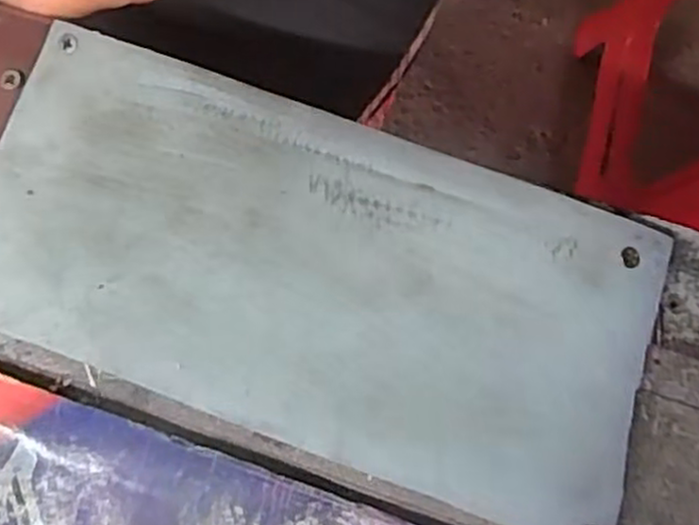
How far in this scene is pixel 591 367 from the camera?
0.219m

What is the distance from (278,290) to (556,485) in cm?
9.3

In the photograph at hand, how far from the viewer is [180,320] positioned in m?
0.214

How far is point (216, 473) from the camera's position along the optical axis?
215mm

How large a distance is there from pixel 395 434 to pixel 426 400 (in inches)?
0.51

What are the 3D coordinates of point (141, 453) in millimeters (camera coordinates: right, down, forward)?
(-60, 54, 213)

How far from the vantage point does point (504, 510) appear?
0.216 m

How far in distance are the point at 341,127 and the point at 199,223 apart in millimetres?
52

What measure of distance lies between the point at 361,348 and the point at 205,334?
0.045 meters

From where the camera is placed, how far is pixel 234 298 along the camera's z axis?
0.215 m

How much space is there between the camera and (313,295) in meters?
0.217

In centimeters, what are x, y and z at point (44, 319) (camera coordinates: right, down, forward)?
(-9.0, 1.6, 21.1)

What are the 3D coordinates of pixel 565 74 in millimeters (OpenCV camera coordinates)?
(254, -228, 896)

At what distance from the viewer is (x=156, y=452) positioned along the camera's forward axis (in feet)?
0.699

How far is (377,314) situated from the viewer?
0.218m

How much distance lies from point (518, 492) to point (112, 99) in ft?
0.534

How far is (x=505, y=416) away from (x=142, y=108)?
0.139 m

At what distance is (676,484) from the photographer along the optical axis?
227 mm
